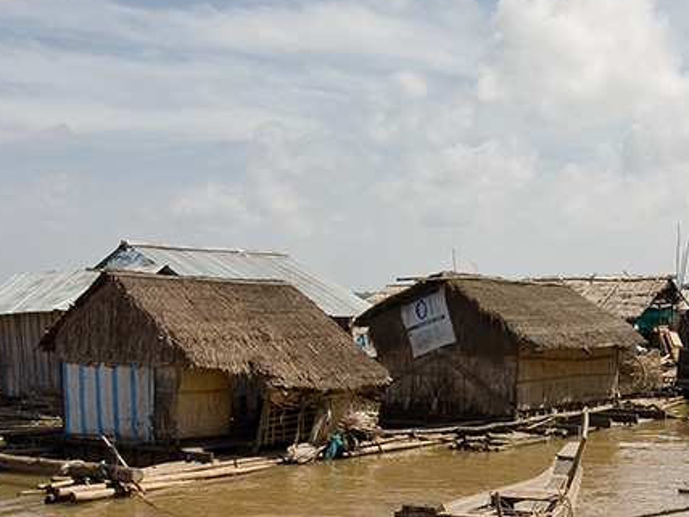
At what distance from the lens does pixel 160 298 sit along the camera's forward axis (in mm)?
15628

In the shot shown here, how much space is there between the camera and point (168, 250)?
22.1 meters

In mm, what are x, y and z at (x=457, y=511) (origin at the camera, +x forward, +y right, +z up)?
(10106, 1213, -2713)

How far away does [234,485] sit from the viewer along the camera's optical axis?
46.6 ft

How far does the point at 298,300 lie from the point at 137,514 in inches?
259

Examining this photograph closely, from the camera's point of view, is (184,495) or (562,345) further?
(562,345)

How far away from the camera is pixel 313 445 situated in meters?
16.2

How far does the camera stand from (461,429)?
59.6 feet

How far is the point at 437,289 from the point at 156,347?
22.1 ft

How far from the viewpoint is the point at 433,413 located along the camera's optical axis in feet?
66.6

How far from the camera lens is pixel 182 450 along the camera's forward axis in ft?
49.5

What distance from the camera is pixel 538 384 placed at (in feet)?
65.2

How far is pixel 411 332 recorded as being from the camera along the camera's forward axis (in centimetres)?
2061

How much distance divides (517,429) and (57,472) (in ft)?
27.5

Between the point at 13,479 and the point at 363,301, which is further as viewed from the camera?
the point at 363,301

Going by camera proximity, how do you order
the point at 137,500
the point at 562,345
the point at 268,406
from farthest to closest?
the point at 562,345, the point at 268,406, the point at 137,500

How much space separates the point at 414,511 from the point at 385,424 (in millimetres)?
10566

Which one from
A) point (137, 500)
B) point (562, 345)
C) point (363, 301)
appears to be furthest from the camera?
point (363, 301)

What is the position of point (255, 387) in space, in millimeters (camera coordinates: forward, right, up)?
(16797, -1517, -2238)

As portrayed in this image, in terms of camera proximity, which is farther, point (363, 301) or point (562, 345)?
point (363, 301)

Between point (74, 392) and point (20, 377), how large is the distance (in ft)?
22.0

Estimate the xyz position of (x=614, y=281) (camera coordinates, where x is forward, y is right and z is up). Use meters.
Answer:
(29.61, 8.44, -0.69)

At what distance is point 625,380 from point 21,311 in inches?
554
